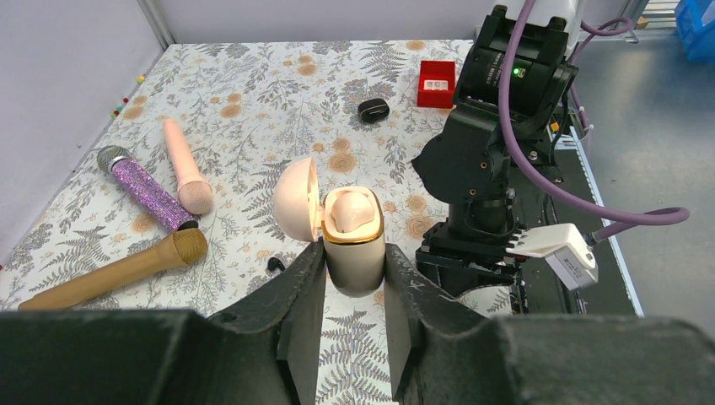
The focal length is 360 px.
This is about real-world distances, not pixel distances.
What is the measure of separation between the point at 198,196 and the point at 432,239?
0.35 m

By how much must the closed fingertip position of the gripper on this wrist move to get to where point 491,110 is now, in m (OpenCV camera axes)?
(0.105, -0.093, 0.132)

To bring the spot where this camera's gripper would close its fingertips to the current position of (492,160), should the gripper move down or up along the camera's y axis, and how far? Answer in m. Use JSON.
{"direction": "up", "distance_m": 0.052}

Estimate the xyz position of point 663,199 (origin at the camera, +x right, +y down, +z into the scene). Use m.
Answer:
(0.424, -0.009, 0.499)

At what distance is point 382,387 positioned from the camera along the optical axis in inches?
15.28

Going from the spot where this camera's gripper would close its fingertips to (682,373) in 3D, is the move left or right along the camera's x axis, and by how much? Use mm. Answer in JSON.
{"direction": "right", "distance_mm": 30}

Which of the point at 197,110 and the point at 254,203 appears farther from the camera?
the point at 197,110

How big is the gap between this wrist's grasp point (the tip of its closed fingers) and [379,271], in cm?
2.0

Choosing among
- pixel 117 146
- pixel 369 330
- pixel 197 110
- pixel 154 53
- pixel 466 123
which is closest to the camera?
pixel 466 123

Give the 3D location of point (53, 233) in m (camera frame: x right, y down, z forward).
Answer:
(-0.466, 0.041, 0.547)

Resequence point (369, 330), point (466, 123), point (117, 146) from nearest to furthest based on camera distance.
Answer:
point (466, 123) → point (369, 330) → point (117, 146)

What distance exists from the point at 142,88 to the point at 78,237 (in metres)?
0.37

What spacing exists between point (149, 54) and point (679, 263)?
3.481 feet

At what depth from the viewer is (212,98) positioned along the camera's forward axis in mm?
720

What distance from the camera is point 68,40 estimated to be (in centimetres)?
63.4

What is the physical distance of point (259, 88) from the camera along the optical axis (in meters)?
0.73

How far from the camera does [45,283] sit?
495mm

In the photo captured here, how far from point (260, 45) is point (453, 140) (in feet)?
2.33

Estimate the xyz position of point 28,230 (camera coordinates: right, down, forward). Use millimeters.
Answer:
(-513, 38, 556)

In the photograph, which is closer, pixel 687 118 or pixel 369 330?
pixel 369 330

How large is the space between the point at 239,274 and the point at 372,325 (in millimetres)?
190

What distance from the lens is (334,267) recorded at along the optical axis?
5.14 inches

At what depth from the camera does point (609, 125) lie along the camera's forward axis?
591 millimetres

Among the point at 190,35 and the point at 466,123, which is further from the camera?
the point at 190,35

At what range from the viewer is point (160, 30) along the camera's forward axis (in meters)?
0.85

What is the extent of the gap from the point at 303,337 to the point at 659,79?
0.83 metres

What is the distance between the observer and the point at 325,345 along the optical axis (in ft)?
1.38
